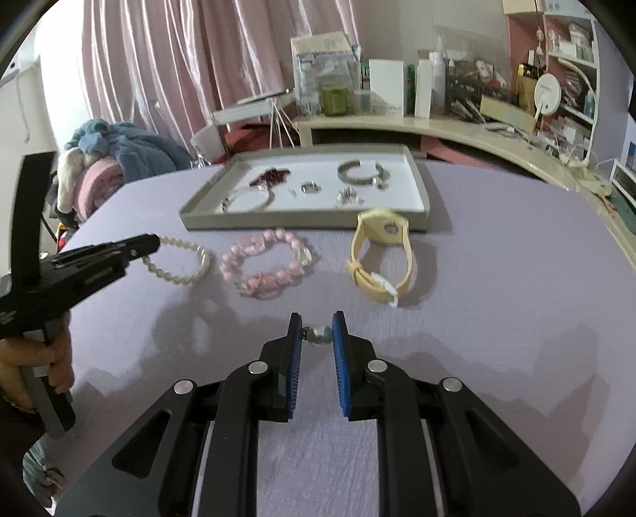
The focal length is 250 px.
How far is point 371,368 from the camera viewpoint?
0.076 metres

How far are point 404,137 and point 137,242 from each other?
0.747 metres

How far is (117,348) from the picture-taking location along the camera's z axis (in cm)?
17.2

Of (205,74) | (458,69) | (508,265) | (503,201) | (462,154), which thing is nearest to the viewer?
(508,265)

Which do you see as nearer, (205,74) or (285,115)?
(285,115)

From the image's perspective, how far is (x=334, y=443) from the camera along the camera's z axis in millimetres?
116

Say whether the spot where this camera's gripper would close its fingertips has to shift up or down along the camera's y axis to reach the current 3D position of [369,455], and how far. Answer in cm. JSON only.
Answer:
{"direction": "down", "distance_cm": 8.0}

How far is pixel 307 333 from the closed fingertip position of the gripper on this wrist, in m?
0.010

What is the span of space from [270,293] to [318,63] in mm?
723

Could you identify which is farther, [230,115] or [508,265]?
[230,115]

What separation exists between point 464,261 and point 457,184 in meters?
0.158

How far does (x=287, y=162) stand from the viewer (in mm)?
393

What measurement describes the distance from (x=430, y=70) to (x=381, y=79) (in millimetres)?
156

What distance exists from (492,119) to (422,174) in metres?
0.649

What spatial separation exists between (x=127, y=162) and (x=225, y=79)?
1.807 ft

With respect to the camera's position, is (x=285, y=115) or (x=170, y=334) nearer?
(x=170, y=334)

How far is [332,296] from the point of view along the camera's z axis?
0.643 ft

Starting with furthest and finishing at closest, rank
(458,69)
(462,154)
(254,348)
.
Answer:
1. (458,69)
2. (462,154)
3. (254,348)

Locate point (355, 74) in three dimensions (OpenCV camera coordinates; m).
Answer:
(0.117, -0.566, 0.596)

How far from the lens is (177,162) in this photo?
40.89 inches

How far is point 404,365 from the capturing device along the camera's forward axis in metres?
0.147

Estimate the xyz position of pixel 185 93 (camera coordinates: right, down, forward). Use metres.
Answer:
(-0.617, -0.767, 0.823)

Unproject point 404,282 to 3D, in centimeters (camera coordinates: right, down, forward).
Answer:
(6.3, 1.8, 17.1)

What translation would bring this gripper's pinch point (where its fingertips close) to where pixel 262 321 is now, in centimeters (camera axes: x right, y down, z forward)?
(-4.5, 1.3, 5.7)

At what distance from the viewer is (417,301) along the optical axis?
0.597 feet

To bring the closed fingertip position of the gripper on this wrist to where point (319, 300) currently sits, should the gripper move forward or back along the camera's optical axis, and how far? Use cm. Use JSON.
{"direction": "forward", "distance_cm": 6.6}

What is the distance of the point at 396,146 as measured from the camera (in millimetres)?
346
